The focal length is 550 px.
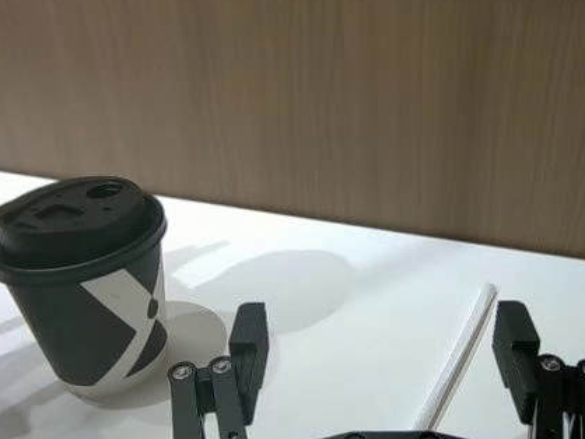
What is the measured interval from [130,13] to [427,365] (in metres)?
0.364

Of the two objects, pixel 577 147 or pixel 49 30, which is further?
pixel 49 30

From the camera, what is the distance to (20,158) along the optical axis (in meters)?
0.610

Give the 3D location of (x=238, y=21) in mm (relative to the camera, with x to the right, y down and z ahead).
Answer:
(-41, -154, 429)

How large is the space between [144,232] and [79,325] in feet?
0.185

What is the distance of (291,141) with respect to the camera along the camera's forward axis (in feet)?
1.522

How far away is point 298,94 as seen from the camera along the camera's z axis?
1.443 feet

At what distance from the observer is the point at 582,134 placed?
36.6 cm

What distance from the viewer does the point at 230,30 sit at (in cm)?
43.6

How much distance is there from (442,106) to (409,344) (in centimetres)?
17.5

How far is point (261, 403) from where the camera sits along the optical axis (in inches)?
12.30

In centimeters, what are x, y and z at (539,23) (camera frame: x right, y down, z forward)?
(16.1, -12.9, 34.1)

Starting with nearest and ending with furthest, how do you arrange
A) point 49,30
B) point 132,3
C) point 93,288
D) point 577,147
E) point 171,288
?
point 93,288 < point 577,147 < point 171,288 < point 132,3 < point 49,30

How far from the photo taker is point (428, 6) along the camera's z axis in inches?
14.38

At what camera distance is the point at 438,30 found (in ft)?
1.216

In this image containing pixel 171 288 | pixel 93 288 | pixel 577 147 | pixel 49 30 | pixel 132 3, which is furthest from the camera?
pixel 49 30

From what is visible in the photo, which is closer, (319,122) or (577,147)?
(577,147)

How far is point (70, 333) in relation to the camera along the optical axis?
0.294 m

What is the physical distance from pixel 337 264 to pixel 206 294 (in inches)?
3.95

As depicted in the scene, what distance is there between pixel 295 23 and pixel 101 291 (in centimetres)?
24.4

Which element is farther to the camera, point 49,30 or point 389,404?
point 49,30

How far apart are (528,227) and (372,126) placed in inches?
5.75

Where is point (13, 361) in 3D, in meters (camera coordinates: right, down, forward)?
(-0.171, 0.087, 0.357)
